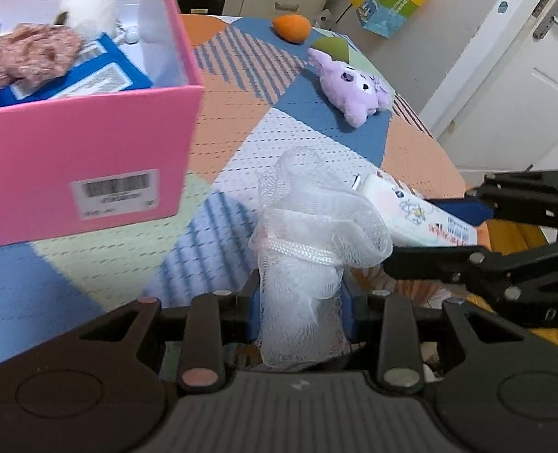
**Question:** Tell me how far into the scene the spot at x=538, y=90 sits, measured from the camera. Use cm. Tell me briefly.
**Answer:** Roughly 83.5 centimetres.

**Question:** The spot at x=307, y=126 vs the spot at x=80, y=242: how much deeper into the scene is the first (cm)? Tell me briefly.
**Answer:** The spot at x=307, y=126 sits 13.1 centimetres further back.

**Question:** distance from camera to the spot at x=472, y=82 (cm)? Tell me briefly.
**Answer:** I'd estimate 78.7 centimetres.

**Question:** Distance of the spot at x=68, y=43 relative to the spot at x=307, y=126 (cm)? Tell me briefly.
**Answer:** It's about 23.9 centimetres.

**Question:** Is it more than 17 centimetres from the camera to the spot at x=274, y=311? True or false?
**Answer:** False

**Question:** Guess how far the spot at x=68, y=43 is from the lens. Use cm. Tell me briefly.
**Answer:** Roughly 21.5 centimetres.

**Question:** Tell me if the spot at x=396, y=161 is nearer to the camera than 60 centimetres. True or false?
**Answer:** True

